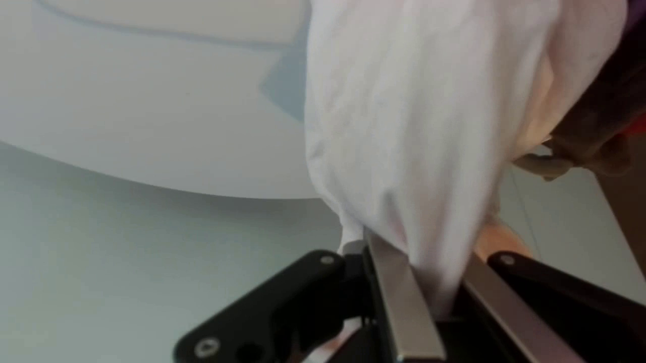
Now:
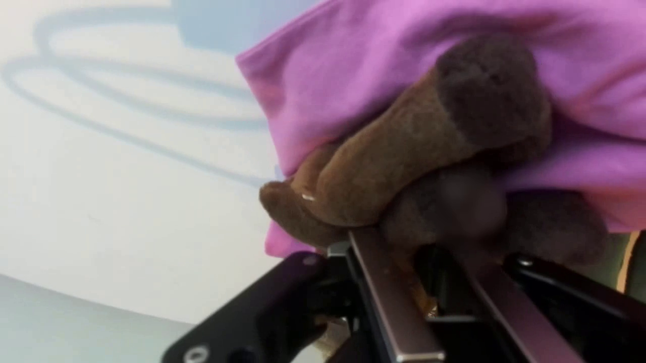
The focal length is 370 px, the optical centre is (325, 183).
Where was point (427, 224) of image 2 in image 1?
moved
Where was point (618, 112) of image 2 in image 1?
out of view
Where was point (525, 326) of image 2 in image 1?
on the gripper
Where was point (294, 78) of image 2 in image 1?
out of view
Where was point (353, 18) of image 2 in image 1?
out of view
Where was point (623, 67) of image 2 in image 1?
out of view
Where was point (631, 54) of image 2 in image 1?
out of view
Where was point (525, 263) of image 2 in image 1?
on the gripper
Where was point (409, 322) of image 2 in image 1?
on the gripper
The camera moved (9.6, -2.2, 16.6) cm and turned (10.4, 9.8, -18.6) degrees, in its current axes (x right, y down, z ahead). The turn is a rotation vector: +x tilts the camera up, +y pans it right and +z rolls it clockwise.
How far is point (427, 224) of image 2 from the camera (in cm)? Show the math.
Same point in image 1: it moved, so can't triangulate
Estimated depth ≈ 12.0 cm
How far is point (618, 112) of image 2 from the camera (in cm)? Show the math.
Same point in image 1: out of view, so can't triangulate
Estimated depth ≈ 11.2 cm
